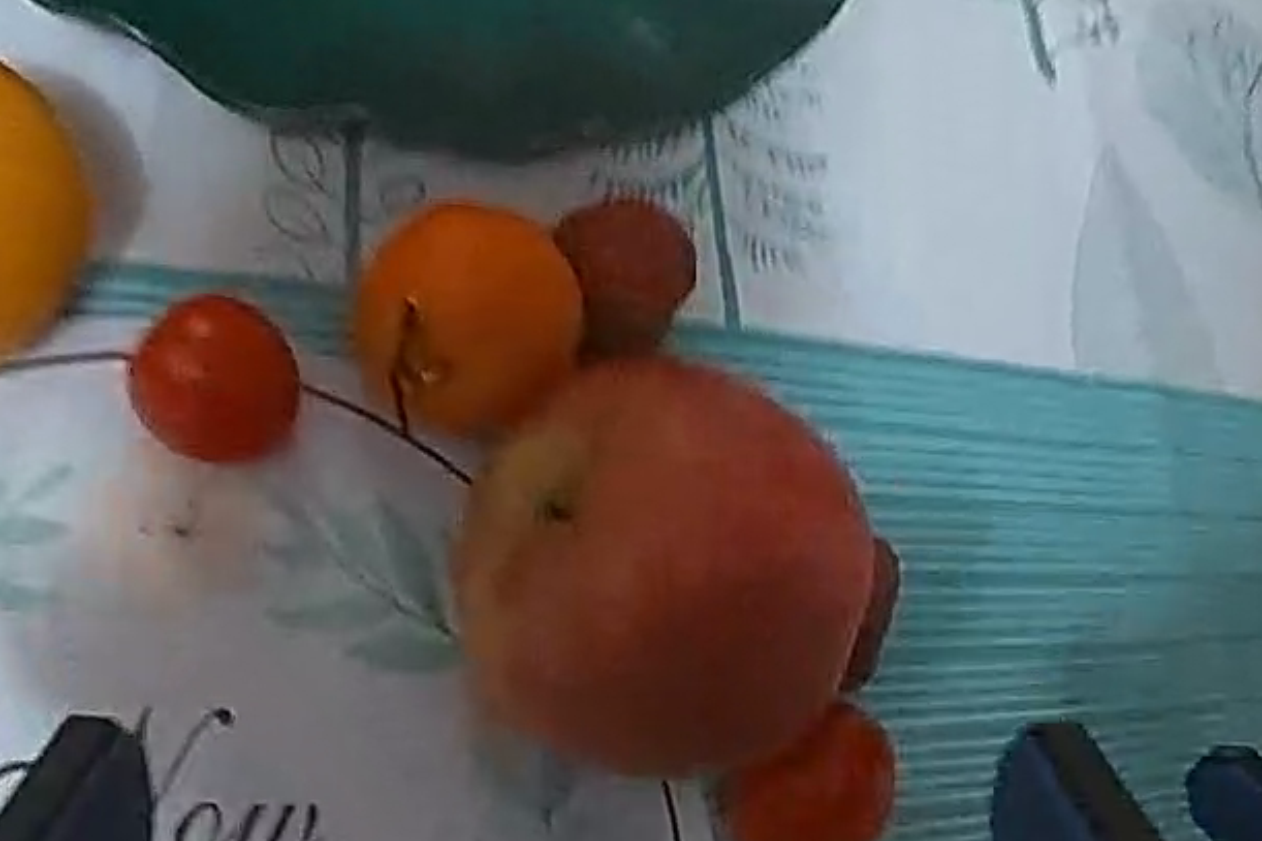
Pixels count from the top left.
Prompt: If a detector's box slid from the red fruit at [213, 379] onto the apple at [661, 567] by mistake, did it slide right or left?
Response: right

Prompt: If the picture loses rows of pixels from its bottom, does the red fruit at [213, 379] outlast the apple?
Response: yes

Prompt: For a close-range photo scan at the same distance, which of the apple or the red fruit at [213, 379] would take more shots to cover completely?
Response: the apple

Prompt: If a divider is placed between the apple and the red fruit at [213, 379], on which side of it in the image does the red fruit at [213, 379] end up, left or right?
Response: left

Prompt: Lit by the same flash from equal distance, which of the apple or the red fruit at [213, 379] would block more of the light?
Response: the apple

